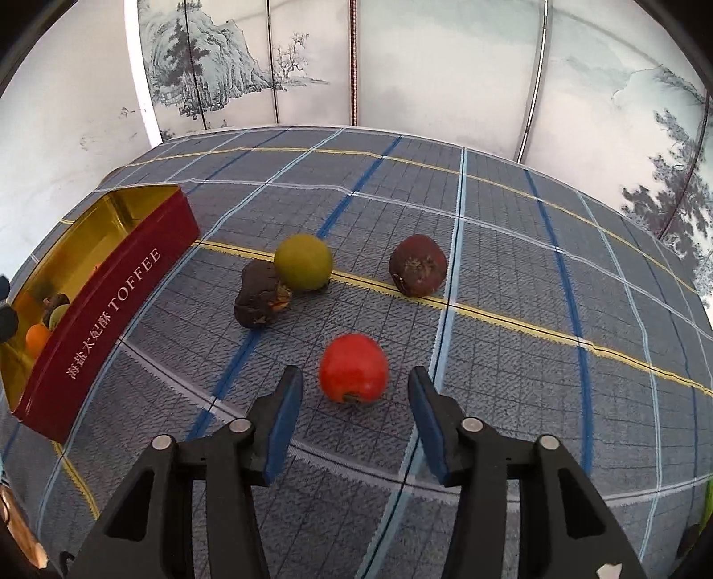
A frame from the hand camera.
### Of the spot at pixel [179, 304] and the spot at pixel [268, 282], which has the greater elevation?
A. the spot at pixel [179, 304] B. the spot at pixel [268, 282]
B.

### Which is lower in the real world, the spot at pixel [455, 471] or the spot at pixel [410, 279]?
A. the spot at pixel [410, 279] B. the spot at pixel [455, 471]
A.

